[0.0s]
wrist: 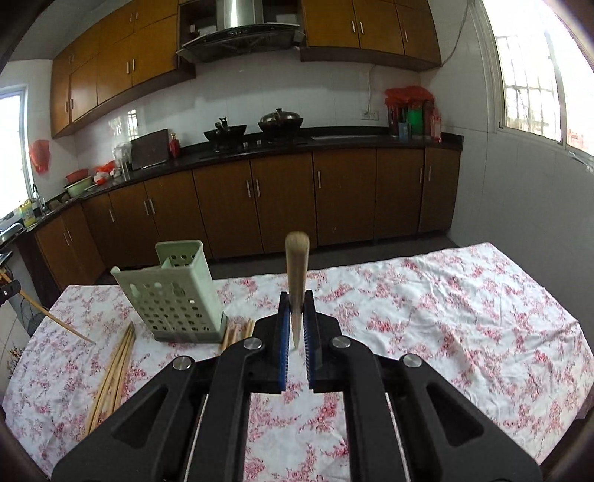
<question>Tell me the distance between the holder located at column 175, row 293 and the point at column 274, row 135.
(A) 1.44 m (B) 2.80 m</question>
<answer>(A) 1.44 m</answer>
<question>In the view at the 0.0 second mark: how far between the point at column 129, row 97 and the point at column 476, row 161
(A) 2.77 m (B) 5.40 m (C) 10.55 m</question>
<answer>(A) 2.77 m</answer>
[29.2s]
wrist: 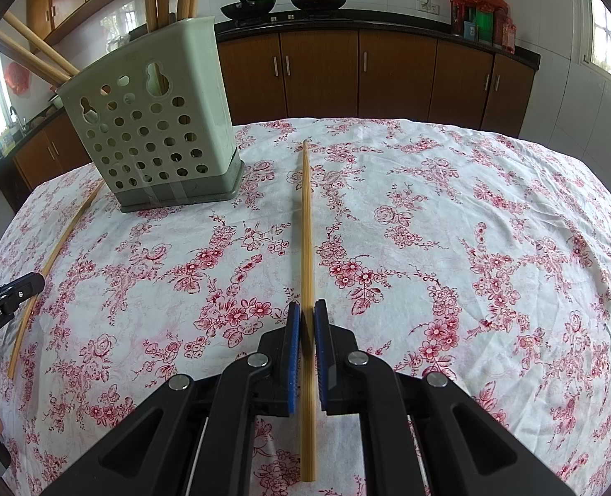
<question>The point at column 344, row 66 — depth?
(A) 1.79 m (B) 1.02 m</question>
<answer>(B) 1.02 m</answer>
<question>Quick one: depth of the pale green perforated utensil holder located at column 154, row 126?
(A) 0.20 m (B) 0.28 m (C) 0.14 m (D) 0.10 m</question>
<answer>(C) 0.14 m</answer>
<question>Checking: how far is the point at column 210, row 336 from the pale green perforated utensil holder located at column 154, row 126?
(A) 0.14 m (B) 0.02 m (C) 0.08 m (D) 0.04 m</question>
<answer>(A) 0.14 m</answer>
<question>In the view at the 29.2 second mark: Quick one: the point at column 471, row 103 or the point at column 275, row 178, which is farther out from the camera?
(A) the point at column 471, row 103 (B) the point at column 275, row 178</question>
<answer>(A) the point at column 471, row 103</answer>
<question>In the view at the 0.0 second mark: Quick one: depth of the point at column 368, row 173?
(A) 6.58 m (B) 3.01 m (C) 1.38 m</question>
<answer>(C) 1.38 m</answer>
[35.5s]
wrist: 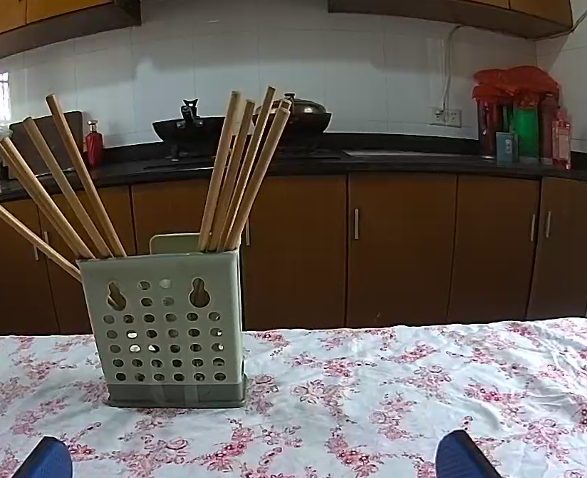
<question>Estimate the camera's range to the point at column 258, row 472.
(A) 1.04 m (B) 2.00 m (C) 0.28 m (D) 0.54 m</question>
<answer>(C) 0.28 m</answer>
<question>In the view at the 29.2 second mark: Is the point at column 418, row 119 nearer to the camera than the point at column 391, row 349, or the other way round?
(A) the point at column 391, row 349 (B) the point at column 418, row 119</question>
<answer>(A) the point at column 391, row 349</answer>
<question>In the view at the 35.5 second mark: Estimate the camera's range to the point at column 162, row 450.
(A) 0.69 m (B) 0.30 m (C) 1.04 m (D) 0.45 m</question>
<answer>(B) 0.30 m</answer>
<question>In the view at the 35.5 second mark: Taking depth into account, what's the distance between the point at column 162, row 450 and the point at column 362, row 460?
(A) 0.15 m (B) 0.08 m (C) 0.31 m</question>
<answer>(A) 0.15 m</answer>
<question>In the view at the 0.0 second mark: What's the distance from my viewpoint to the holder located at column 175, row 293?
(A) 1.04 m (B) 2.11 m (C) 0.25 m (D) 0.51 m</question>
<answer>(C) 0.25 m</answer>
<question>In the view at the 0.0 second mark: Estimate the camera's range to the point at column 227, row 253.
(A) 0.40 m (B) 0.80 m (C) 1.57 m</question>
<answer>(C) 1.57 m</answer>
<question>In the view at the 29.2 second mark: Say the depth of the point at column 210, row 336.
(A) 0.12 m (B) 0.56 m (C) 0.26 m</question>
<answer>(A) 0.12 m</answer>
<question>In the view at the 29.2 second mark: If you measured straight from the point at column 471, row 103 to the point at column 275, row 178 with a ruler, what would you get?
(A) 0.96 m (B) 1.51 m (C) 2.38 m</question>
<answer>(B) 1.51 m</answer>
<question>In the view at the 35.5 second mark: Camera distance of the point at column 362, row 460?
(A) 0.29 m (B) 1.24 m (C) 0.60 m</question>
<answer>(A) 0.29 m</answer>
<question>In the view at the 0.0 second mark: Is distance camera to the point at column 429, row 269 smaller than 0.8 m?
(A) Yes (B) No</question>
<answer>(A) Yes</answer>
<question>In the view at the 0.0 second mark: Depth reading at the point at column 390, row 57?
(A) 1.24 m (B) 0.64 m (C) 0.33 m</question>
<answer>(A) 1.24 m</answer>
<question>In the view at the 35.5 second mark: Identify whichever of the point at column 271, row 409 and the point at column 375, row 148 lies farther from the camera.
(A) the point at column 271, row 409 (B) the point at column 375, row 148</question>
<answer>(B) the point at column 375, row 148</answer>
